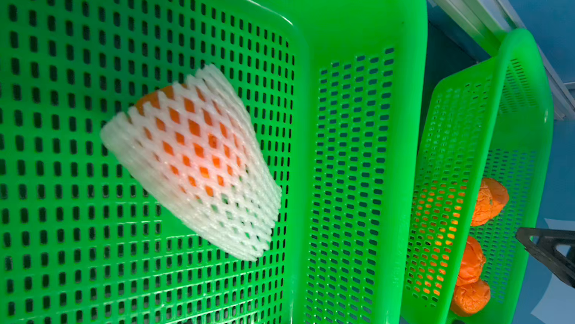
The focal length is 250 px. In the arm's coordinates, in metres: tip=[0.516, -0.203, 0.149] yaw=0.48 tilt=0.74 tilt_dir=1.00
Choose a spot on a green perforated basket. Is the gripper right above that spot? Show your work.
Green perforated basket: at (96, 19)
Spot straight below the gripper: (240, 250)
Offset right in the image ≈ -0.060 m
Offset up in the image ≈ 0.127 m
Image right, in the arm's axes = (cos(yaw), sin(yaw)) = (cos(0.48), sin(0.48)) = (0.887, 0.462)
Image up, in the arm's axes = (-sin(yaw), cos(yaw)) = (-0.462, 0.887)
Move = offset right × image right + offset up × image up = -0.060 × (0.887, 0.462) + 0.127 × (-0.462, 0.887) = (-0.112, 0.085) m
Target = tip + move = (0.516, -0.203) + (-0.112, 0.085) = (0.404, -0.118) m
Length of the move = √((-0.112)² + 0.085²) = 0.141 m
Lined up (within 0.02 m)? 0.141 ≥ 0.02, so no
